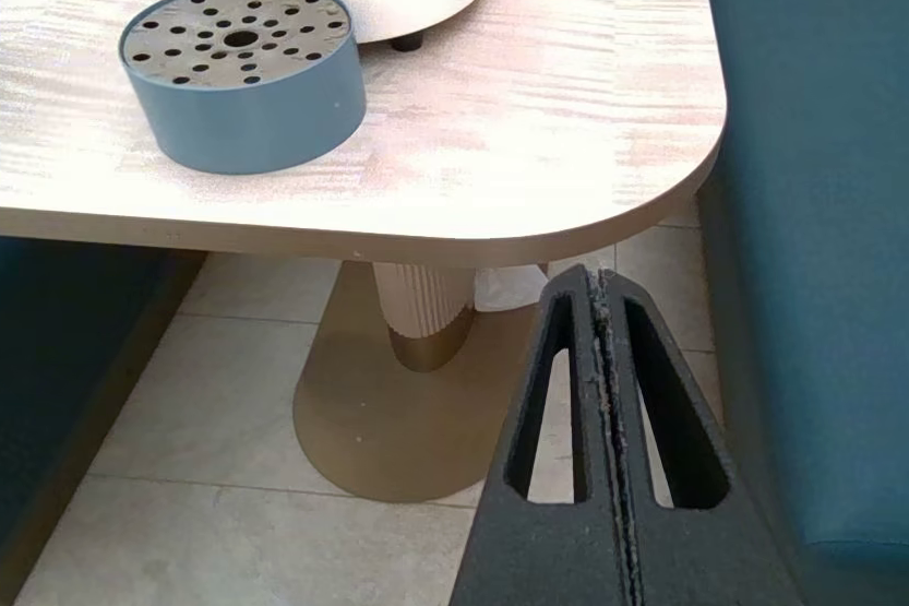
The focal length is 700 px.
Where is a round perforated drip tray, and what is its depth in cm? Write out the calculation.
Pixel: (236, 34)
Opposite edges: (124, 55), (346, 15)
Size in the image = sqrt((346 - 124)^2 + (55 - 15)^2) = 226 px
Physical size: about 11.6 cm
Distance from the camera = focal length * physical size / size in the image = 700 * 11.6 / 226 = 35.9 cm
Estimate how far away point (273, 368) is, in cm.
119.2
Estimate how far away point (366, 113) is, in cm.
41.7
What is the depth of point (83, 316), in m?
0.990
